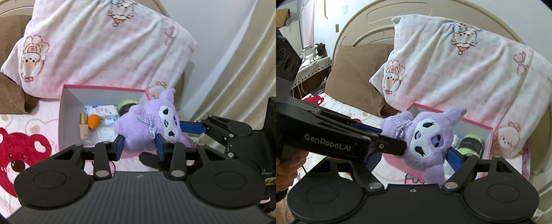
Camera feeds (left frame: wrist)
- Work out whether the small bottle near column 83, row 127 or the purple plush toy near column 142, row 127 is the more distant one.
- the small bottle
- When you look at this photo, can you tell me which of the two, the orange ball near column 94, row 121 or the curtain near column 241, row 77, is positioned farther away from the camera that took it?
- the curtain
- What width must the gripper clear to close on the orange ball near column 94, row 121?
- approx. 40 millimeters
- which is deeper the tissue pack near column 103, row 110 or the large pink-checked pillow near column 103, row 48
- the tissue pack
